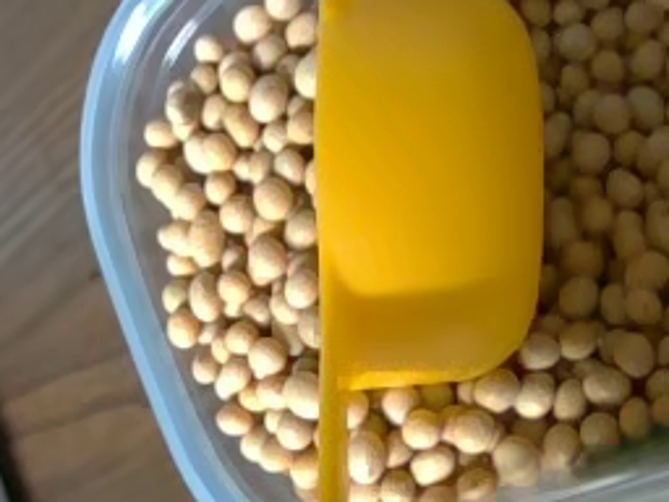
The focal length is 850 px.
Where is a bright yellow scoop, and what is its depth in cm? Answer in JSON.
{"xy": [429, 111], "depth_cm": 11.1}
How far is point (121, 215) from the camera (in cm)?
15.8
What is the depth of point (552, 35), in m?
0.143
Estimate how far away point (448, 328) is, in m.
0.114
